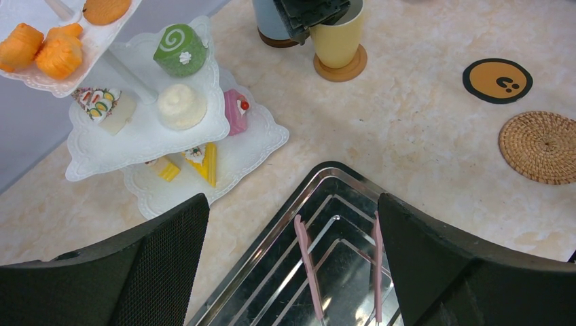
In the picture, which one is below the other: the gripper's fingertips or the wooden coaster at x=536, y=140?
the gripper's fingertips
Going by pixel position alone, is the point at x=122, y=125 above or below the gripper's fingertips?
above
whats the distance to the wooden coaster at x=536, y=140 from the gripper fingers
41.1 cm
